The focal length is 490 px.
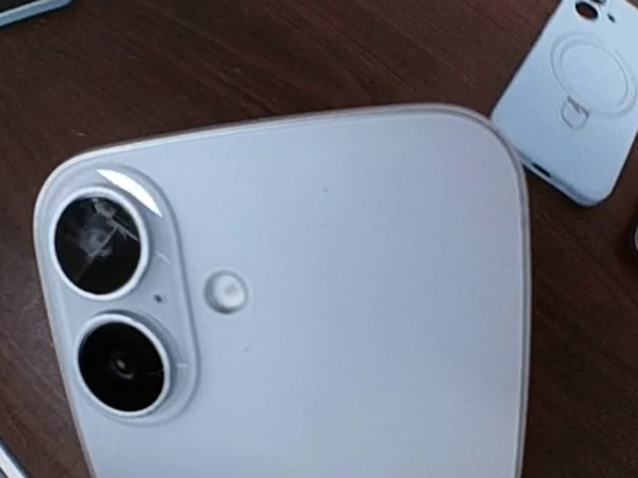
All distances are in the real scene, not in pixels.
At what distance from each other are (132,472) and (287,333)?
3.5 centimetres

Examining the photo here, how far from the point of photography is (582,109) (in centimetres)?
23.6

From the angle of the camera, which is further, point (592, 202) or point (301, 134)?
point (592, 202)

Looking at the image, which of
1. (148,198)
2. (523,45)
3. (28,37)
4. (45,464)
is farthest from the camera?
(28,37)

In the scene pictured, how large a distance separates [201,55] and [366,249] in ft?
0.795

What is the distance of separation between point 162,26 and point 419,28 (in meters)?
0.154

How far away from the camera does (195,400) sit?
0.216 ft

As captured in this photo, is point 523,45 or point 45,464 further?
point 523,45

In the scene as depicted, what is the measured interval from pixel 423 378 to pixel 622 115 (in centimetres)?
24.8

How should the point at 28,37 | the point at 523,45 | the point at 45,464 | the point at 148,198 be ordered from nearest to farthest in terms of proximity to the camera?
the point at 148,198
the point at 45,464
the point at 523,45
the point at 28,37

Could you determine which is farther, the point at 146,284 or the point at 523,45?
the point at 523,45

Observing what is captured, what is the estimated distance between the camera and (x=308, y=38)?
0.874ft

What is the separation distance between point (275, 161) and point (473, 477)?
0.054 meters

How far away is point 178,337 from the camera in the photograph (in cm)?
6.4

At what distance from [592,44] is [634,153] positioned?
0.069 m

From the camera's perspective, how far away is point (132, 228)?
61 mm

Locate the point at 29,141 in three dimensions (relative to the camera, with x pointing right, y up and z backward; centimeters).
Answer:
(-17.5, 6.2, -26.1)

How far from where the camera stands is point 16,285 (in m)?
0.240

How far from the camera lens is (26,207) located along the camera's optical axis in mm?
251

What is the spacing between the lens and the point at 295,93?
0.258 meters

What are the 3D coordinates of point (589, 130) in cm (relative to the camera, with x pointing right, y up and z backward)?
(14.4, 6.0, -23.4)

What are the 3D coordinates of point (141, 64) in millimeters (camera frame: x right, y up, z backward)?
(-104, 105, -268)

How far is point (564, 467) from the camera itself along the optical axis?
206mm
